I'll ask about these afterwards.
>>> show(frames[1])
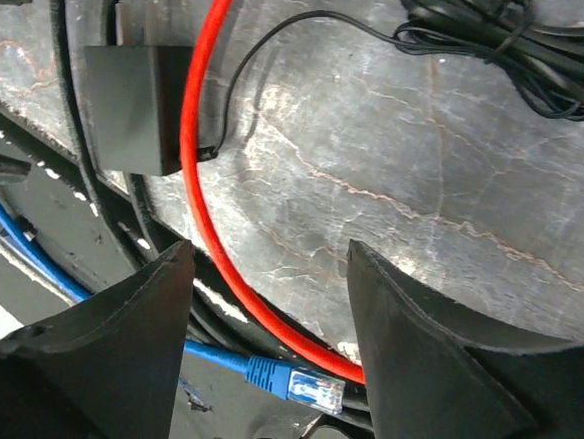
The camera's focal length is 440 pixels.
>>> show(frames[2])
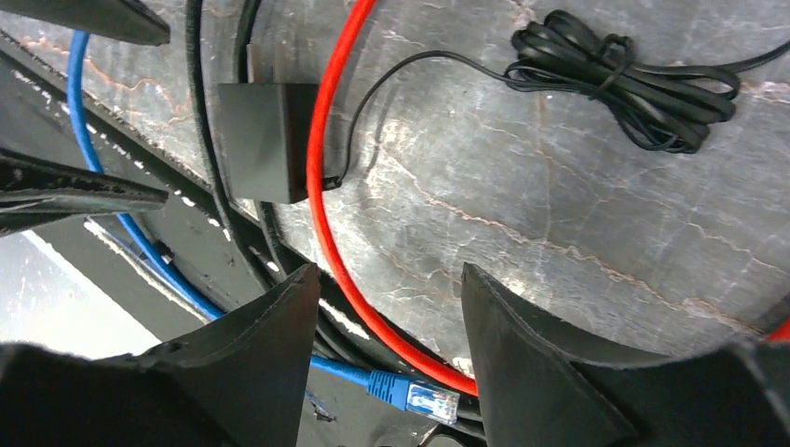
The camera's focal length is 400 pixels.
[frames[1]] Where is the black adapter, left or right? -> left
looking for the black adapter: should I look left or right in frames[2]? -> left
